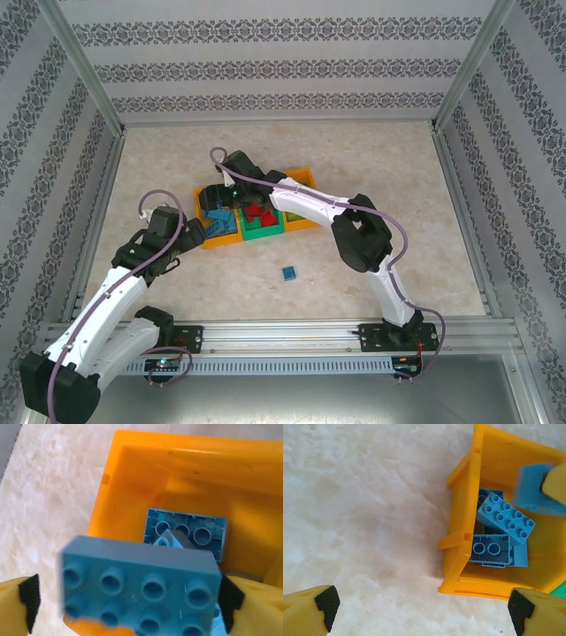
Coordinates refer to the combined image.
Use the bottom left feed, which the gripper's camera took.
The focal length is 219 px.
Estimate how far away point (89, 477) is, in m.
0.27
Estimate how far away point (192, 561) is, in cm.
8.6
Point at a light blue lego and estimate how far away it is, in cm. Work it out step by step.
Position in the image: (141, 583)
Edges: (59, 579), (217, 598)
Span in pixels = sqrt((217 - 59)^2 + (598 - 579)^2) = 159 px
Physical span ≈ 6.2 cm
Depth = focal length * physical span / span in pixels = 219 * 6.2 / 159 = 8.5 cm
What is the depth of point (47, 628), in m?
0.28
